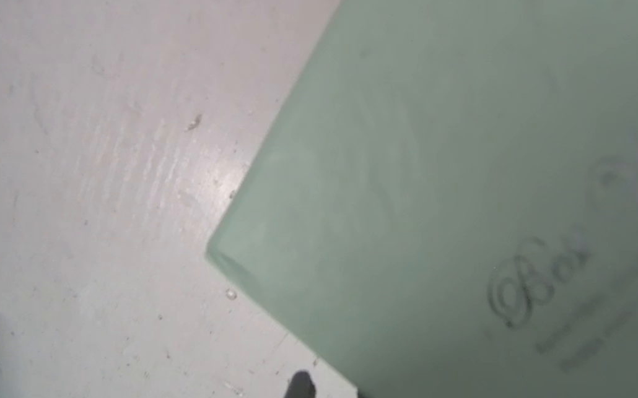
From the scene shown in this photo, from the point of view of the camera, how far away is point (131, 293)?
0.421 ft

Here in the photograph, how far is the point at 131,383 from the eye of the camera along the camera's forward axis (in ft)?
0.469

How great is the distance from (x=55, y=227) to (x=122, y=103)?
48 mm

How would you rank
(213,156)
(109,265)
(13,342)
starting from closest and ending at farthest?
(213,156)
(109,265)
(13,342)

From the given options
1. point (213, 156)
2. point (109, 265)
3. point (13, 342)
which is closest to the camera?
point (213, 156)

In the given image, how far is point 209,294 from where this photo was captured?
12.1cm

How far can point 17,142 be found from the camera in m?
0.118

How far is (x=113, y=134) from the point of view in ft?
0.359

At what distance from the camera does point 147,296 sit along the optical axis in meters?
0.127

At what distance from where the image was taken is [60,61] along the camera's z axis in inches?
4.13

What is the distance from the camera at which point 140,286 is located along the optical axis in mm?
126

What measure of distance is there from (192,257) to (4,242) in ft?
0.231

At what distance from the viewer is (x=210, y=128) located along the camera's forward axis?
0.103m

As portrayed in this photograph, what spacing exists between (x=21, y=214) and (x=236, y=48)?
9.1 cm

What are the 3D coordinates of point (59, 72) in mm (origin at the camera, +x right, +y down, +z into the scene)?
(-71, -32, 106)

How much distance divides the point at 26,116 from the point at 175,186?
5.0 centimetres

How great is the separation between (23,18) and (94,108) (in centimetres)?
2.9

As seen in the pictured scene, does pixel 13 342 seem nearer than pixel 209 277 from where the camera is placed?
No

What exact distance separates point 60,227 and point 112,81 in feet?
0.164

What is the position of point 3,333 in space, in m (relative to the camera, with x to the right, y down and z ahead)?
(-0.115, 0.045, 0.150)

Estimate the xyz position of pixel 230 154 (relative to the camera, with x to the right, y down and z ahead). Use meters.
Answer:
(-0.023, -0.011, 0.104)

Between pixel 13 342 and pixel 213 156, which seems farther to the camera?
pixel 13 342
